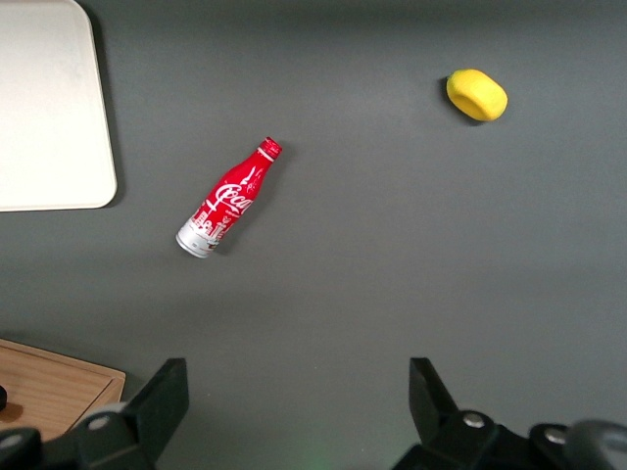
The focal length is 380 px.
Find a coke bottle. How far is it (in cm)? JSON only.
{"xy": [226, 198], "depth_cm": 48.9}
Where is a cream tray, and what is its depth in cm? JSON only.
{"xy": [47, 104], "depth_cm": 49.9}
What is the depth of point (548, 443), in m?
0.087
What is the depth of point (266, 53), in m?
0.500
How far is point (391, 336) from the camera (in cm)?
60.1
